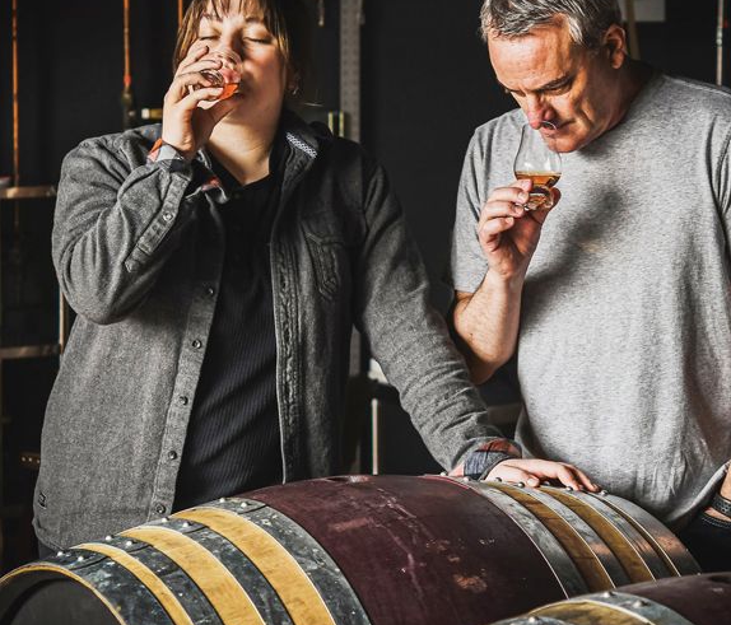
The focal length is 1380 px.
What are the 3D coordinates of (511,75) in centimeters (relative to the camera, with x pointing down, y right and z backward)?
(-33, 20, -190)

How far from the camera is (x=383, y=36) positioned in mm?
4699

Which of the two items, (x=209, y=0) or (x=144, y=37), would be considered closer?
(x=209, y=0)

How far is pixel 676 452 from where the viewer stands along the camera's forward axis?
6.32ft

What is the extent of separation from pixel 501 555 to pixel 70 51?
9.58 ft

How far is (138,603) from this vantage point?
1511mm

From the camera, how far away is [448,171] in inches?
190

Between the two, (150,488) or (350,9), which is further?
(350,9)

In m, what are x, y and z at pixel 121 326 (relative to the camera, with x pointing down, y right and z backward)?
(0.02, -0.34, -1.93)

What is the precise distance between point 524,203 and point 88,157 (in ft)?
2.03

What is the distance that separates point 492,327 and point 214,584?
0.68 meters

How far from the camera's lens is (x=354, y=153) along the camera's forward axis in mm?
2159

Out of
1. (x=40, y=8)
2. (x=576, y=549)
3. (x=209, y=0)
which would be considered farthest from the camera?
(x=40, y=8)

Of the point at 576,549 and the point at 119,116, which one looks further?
the point at 119,116

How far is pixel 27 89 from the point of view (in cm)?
411

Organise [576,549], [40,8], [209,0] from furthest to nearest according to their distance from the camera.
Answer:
[40,8] > [209,0] > [576,549]

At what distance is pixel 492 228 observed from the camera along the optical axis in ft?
6.27

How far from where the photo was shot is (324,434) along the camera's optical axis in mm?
2023

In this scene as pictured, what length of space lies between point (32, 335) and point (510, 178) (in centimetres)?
237

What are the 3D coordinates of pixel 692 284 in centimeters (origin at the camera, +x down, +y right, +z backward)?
(-4, 46, -193)

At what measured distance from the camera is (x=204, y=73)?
6.21 ft

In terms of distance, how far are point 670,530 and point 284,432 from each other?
0.56 meters

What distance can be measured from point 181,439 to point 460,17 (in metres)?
3.19
